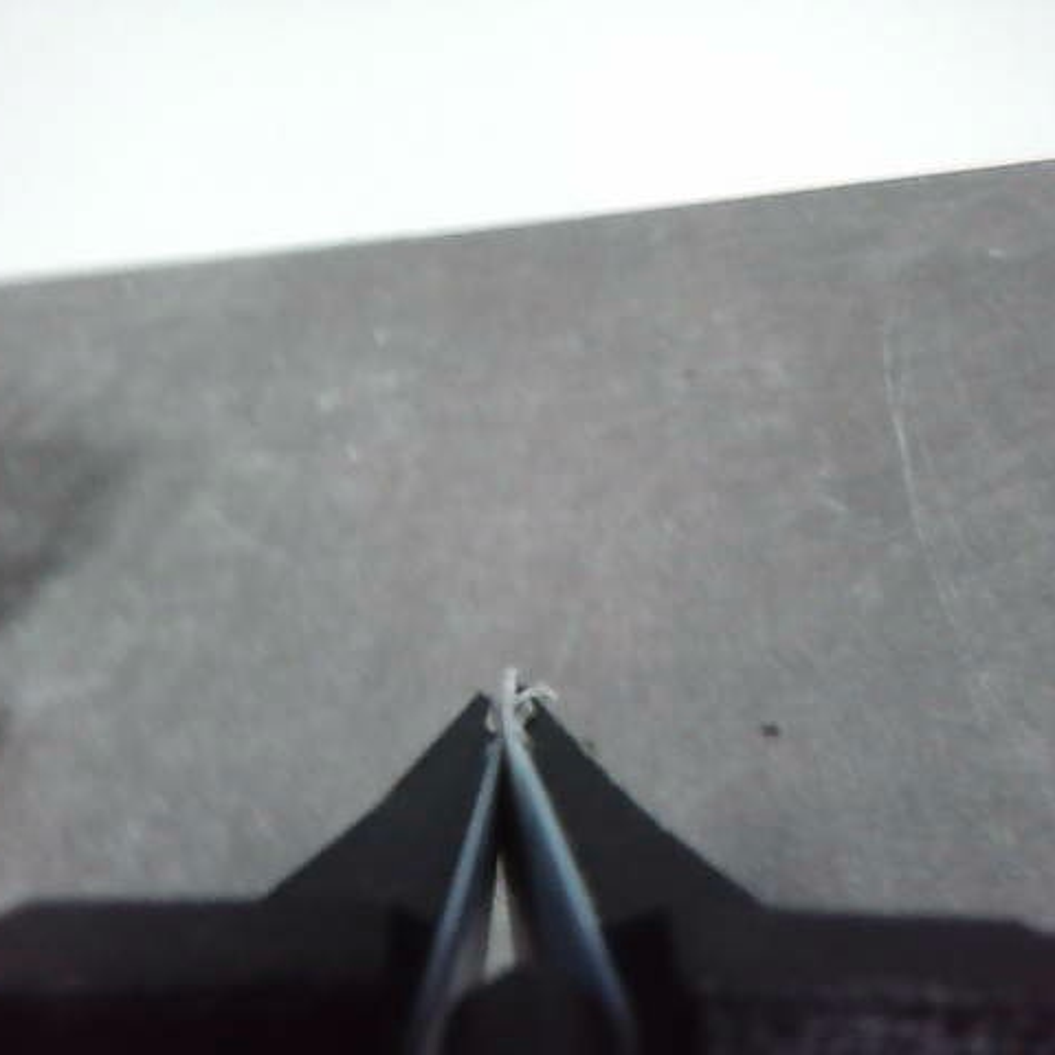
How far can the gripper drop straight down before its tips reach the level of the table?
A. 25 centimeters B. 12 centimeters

B

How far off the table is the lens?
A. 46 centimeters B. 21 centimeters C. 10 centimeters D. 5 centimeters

B

